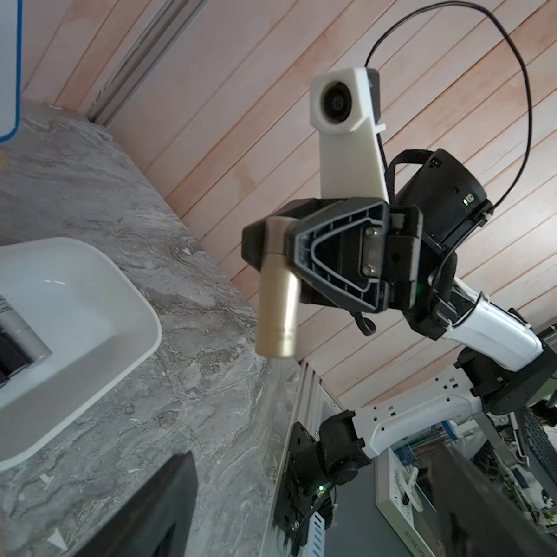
how far forward along the tool axis is the white storage box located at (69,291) relative to the finger tips
=> 279 mm ahead.
does the gripper need to shift right to line up with the white storage box
Yes or no?
=> no
